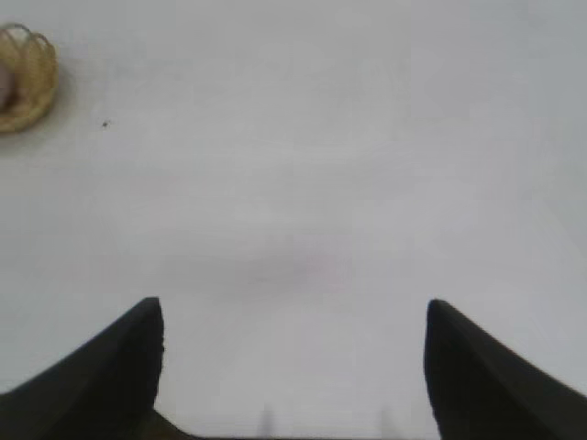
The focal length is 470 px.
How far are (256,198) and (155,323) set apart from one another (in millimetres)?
263

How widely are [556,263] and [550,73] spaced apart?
185 millimetres

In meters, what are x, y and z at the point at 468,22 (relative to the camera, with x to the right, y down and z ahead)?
(0.165, -0.180, 0.456)

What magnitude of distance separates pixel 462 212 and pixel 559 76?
0.561 feet

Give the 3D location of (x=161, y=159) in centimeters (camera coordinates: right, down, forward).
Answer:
(-11.3, -4.2, 39.5)

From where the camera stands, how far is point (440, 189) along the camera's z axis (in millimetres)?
369

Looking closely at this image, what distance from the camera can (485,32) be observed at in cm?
44.9

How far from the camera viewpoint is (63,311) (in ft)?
1.098

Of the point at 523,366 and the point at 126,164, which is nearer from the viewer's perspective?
the point at 523,366

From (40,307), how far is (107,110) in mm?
181

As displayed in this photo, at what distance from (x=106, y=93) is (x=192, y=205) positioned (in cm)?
15.0

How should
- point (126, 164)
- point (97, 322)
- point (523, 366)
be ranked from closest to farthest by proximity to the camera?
point (523, 366) < point (97, 322) < point (126, 164)

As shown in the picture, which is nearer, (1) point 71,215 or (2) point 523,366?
(2) point 523,366

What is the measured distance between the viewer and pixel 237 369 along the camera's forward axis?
310mm

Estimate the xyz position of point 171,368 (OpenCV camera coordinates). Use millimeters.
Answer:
(-83, 105, 312)

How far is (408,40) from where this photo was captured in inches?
17.65

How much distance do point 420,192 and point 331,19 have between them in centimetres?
21.0

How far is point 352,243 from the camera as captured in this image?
35.0 cm

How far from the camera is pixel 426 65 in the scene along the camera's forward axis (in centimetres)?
43.2

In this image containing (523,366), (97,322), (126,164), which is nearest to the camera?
(523,366)

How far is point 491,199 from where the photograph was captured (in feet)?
1.190

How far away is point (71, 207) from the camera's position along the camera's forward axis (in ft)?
1.235
